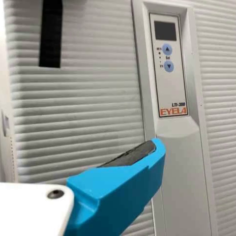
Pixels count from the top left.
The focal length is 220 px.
**Question:** camera to the dark display near 166,30 distance pls
**Answer:** 183 mm

**Question:** Who is nearer to the camera, the point at 179,90 or the black strip near 51,36?
**Answer:** The black strip near 51,36

**Question:** How far does the point at 90,120 lie from the point of view of this shot?
**Answer:** 162 mm

**Question:** Check which of the point at 40,29 and the point at 212,178 is farther from the camera.
**Answer:** The point at 212,178

